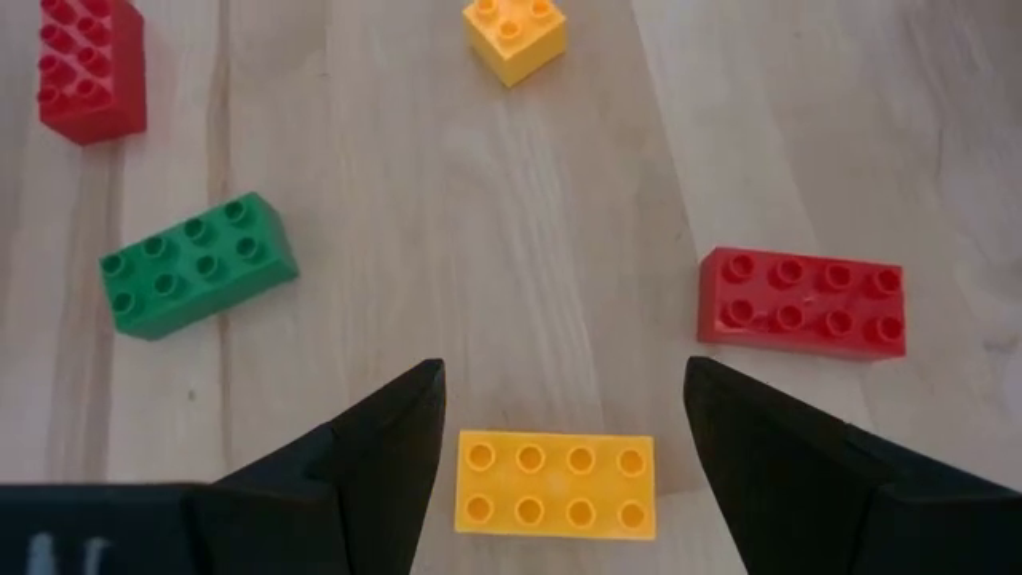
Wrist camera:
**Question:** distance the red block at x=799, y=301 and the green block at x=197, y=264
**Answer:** Around 21 centimeters, point to point.

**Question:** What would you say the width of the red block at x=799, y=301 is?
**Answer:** Looks like 3 centimeters.

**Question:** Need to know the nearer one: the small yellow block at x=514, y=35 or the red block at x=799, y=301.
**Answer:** The red block is the nearer one.

